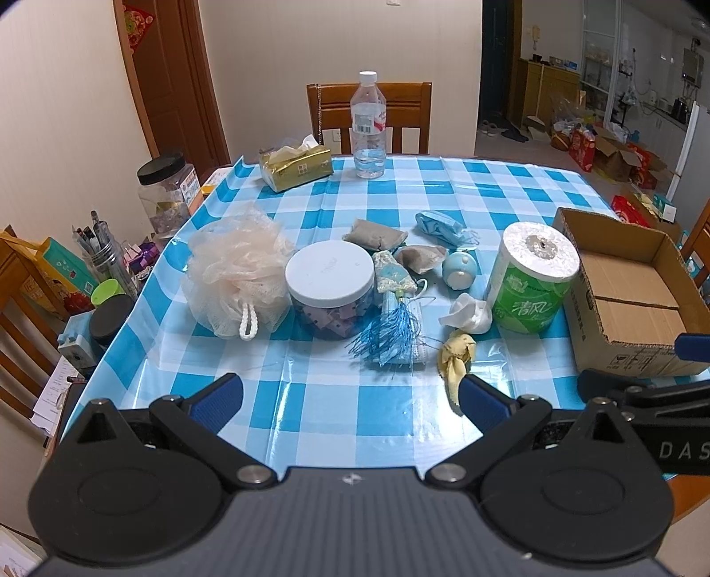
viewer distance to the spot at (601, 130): 231.6 centimetres.
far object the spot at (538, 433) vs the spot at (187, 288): The spot at (187, 288).
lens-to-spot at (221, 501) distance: 4.7 centimetres.
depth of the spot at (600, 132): 227.9 centimetres.
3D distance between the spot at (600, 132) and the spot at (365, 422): 360.2 centimetres.
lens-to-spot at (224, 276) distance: 32.5 centimetres.
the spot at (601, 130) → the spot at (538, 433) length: 375.6 centimetres.
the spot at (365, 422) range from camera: 30.3 centimetres.
